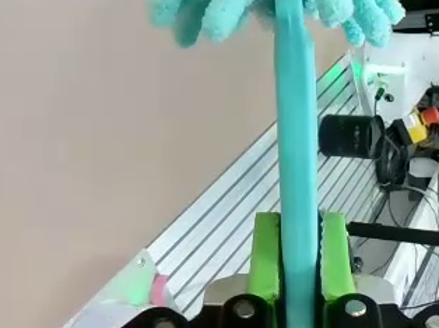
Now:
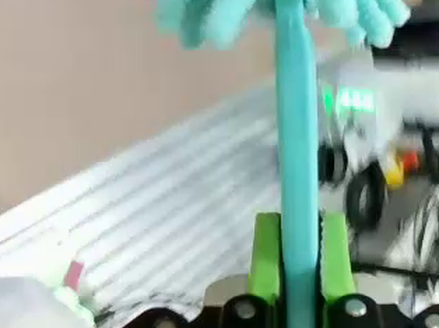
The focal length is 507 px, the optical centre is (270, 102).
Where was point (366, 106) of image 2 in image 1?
[395, 71]
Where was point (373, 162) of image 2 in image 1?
[398, 123]
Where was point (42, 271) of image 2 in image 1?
[129, 292]
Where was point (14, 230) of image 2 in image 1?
hidden
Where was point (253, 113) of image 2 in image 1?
hidden
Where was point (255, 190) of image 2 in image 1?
hidden
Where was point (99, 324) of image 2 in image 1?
out of view
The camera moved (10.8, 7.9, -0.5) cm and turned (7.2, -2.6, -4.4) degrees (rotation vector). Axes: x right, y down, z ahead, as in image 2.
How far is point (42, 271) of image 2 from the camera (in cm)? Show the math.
In image 1: (129, 292)
Lens distortion: too large to triangulate
Depth: about 52.9 cm
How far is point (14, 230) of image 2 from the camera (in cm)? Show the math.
In image 1: hidden, so can't triangulate
Depth: about 51.4 cm
